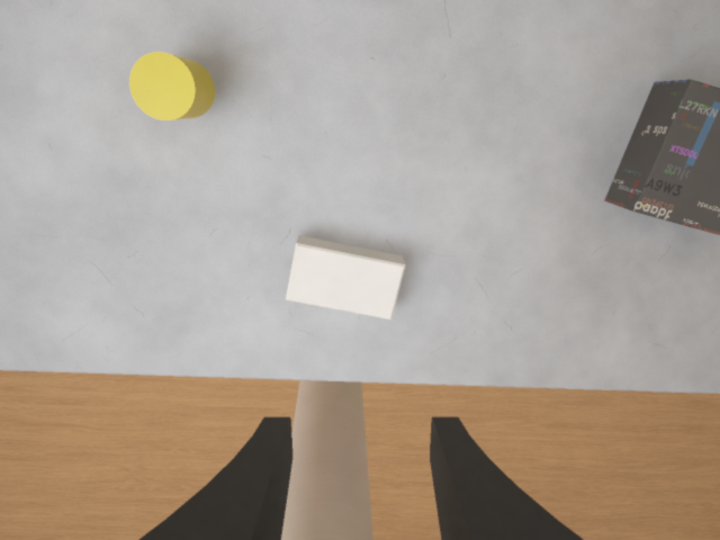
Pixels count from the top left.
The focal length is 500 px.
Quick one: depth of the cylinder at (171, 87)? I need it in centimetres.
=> Around 22.9 centimetres
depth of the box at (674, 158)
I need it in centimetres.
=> Around 25.4 centimetres
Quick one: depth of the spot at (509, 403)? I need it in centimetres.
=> Around 135.0 centimetres
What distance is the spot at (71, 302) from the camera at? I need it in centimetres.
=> Around 30.1 centimetres
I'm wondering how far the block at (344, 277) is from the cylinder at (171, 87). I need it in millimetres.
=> Around 129 millimetres
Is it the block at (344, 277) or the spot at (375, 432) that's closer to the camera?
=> The block at (344, 277)
